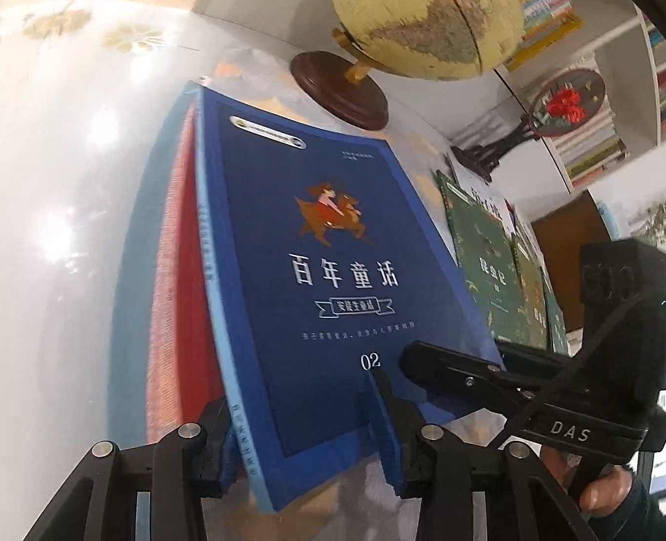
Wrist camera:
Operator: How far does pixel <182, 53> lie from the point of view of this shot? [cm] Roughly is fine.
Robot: Approx. 19 cm
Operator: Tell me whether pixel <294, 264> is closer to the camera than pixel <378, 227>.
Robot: Yes
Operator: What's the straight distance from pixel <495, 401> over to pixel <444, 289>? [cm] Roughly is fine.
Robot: Approx. 8 cm
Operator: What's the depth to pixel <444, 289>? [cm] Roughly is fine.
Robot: Approx. 18 cm
